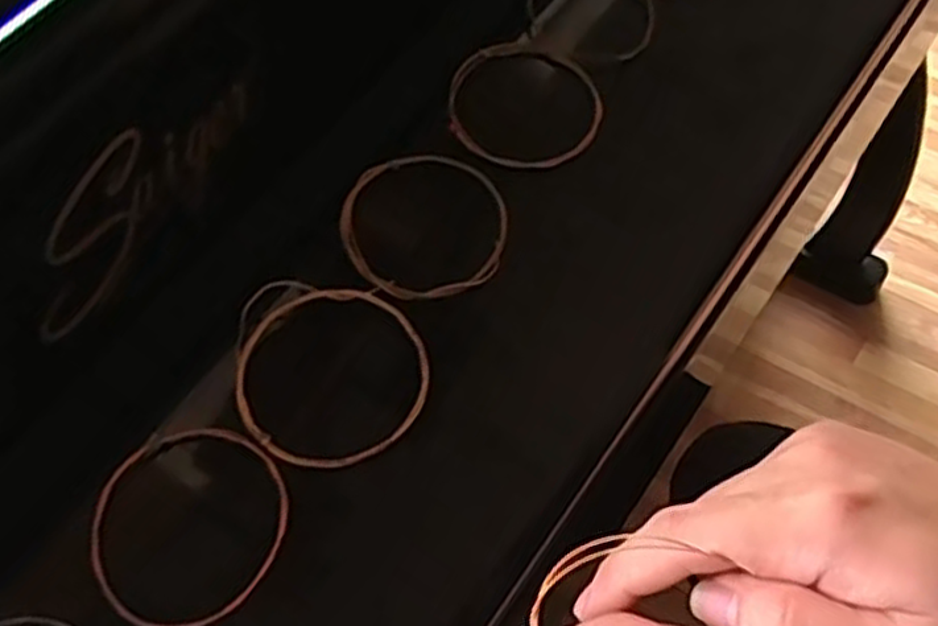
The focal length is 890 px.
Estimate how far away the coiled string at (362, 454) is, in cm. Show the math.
Edge pixels: (234, 379), (430, 379)
Real size ≈ 7.8 cm
Size in the image = 430 − 234 = 196 px
Distance from the camera = focal length × real size / size in the image = 890 × 7.8 / 196 = 35.4 cm
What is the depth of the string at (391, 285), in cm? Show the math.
Edge pixels: (338, 227), (508, 227)
Real size ≈ 7.5 cm
Size in the image = 508 − 338 = 170 px
Distance from the camera = focal length × real size / size in the image = 890 × 7.5 / 170 = 39.3 cm
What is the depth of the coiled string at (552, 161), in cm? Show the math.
Edge pixels: (447, 103), (604, 103)
Real size ≈ 7.4 cm
Size in the image = 604 − 447 = 157 px
Distance from the camera = focal length × real size / size in the image = 890 × 7.4 / 157 = 41.9 cm
